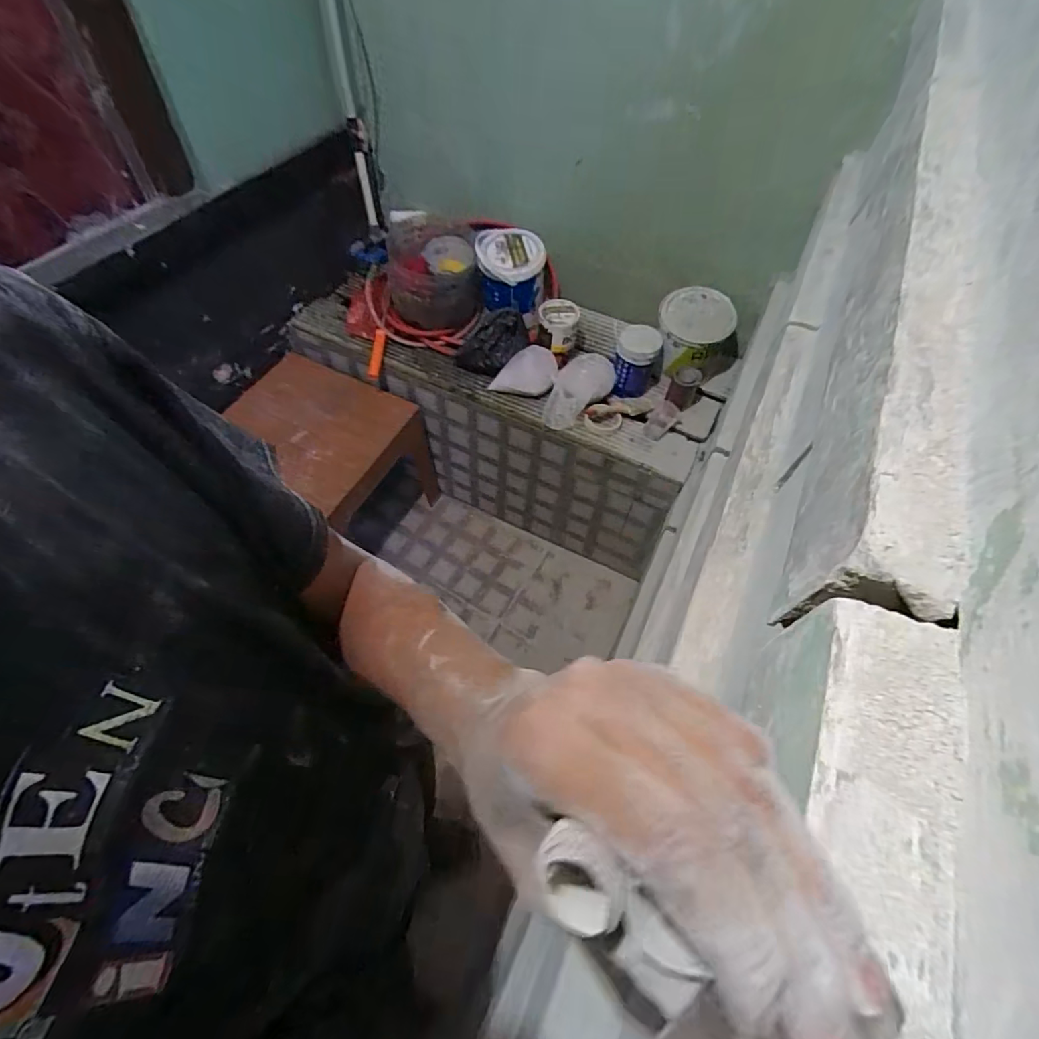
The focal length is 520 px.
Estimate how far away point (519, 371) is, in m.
1.33
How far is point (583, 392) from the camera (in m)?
1.30
